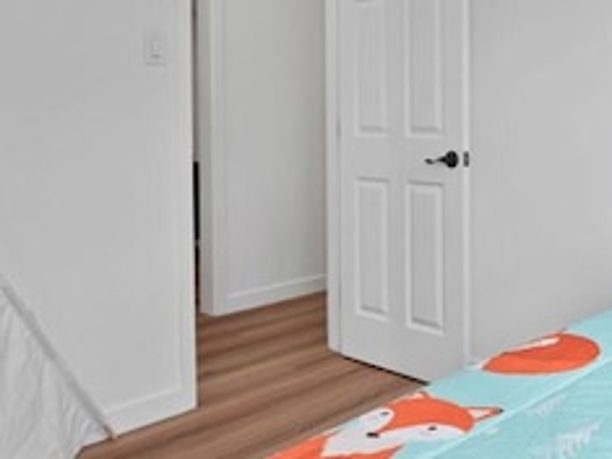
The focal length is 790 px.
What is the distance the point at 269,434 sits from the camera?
9.98 ft

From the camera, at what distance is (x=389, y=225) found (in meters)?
3.54

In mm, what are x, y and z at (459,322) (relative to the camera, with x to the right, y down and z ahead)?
(645, 386, 3275)

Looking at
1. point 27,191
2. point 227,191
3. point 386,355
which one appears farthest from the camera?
point 227,191

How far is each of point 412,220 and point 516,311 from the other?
0.60 m

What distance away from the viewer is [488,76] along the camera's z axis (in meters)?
3.17

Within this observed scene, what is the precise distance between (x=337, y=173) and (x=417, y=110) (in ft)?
2.00

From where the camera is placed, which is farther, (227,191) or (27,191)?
(227,191)

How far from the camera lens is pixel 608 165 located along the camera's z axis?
2766 millimetres

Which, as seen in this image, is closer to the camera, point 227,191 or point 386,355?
point 386,355

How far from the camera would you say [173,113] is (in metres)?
3.21

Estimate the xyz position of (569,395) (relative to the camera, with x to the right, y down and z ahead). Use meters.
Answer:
(0.50, 0.32, 1.46)

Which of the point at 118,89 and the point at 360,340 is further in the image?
the point at 360,340

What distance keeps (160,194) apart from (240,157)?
1718mm

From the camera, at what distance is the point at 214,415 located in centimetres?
329

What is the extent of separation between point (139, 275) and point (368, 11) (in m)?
1.46

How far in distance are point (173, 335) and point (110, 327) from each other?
258mm

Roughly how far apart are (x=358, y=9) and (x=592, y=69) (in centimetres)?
122

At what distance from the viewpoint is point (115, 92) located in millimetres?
3072

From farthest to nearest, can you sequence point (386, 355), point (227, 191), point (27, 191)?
point (227, 191), point (386, 355), point (27, 191)

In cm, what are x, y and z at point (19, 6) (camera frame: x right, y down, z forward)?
(-91, -75, 284)

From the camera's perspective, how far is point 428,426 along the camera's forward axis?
1.40 m

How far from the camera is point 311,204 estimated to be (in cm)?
531
